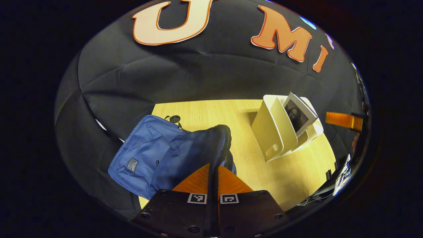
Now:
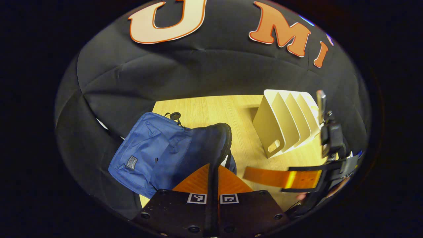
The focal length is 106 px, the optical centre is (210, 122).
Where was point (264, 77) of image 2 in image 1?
[263, 82]
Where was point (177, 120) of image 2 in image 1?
[177, 123]
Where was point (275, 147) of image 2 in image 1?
[273, 151]
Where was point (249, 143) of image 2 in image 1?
[247, 148]
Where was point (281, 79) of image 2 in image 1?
[279, 84]
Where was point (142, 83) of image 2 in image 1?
[143, 85]
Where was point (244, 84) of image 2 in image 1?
[243, 88]
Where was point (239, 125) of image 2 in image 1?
[238, 129]
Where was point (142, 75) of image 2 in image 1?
[144, 77]
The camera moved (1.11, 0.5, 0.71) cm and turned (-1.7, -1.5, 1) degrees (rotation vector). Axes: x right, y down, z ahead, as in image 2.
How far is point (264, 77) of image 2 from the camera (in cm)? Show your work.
In image 1: (263, 82)
Lens distortion: too large to triangulate
Depth ≈ 46.7 cm
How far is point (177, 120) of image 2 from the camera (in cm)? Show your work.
In image 1: (177, 123)
Lens distortion: small
Without the rotation = (177, 123) rotated by (1.7, 1.5, -1) degrees = (180, 120)
Parallax in x = 180 − 177 = 3 px, too small to triangulate
Depth ≈ 49.8 cm
